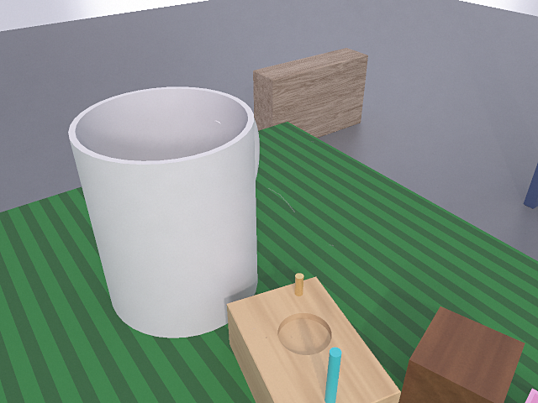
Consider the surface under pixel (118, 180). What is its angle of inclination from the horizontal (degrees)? 90
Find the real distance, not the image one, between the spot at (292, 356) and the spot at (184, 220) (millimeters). 78
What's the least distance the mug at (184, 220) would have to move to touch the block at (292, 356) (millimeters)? 13
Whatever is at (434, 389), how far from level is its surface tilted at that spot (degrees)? 90
